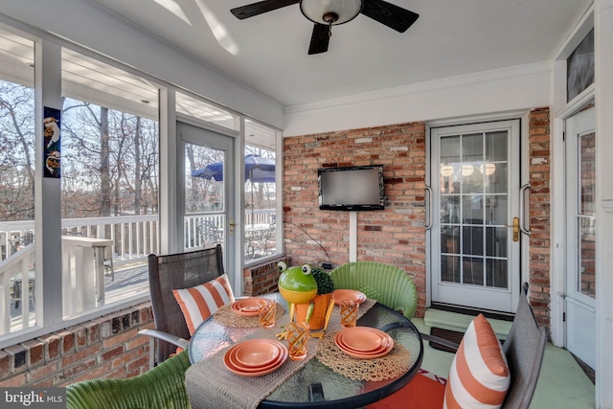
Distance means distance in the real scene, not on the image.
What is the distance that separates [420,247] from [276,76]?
7.92ft

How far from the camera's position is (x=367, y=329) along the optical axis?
135cm

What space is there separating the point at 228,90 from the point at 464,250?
3.10 metres

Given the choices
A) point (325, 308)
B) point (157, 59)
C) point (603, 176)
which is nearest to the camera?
point (325, 308)

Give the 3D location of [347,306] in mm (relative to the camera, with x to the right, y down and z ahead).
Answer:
(205, 515, 1482)

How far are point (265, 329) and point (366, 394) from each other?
1.94ft

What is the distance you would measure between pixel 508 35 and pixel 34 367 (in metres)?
3.88

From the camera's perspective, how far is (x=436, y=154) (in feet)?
11.2

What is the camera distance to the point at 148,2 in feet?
6.27

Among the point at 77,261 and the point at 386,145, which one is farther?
the point at 386,145

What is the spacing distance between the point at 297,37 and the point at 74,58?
1.61 metres

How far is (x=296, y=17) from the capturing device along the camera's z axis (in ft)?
6.71

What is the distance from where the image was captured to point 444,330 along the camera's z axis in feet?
9.85

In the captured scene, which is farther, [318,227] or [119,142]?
[318,227]

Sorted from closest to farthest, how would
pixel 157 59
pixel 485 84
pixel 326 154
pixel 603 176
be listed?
pixel 603 176 → pixel 157 59 → pixel 485 84 → pixel 326 154

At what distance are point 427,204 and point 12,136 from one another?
357cm

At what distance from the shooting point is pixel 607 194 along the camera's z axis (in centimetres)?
172

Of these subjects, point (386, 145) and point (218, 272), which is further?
point (386, 145)

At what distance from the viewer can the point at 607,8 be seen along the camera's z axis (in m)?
1.72

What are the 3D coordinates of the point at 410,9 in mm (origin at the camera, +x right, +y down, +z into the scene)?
(695, -1306, 1973)

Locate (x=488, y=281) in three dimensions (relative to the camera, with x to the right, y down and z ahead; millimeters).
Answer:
(1985, 833, 3209)

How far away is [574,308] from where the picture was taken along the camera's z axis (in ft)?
8.04

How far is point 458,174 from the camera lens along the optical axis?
332 cm
